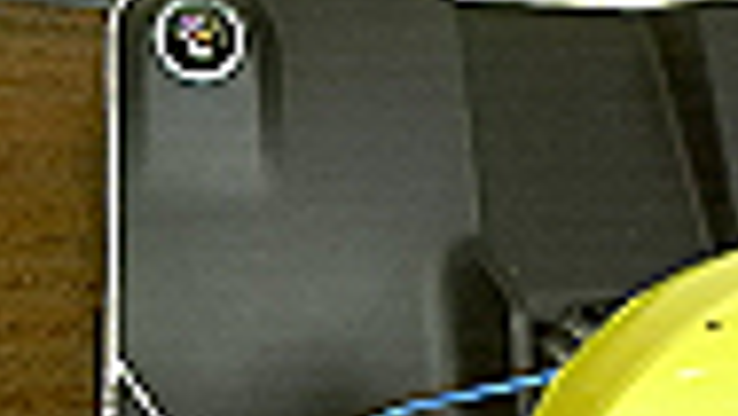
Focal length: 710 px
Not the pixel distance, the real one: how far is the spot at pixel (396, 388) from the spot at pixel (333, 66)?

Around 21.2cm, point to point.

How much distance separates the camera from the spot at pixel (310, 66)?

Looks like 47.2cm.

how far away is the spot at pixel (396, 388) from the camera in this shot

It's roughly 41.9cm from the lens.

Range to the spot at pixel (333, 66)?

Roughly 47.5cm from the viewpoint.

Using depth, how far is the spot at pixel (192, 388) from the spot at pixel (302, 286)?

I get 8.7cm.

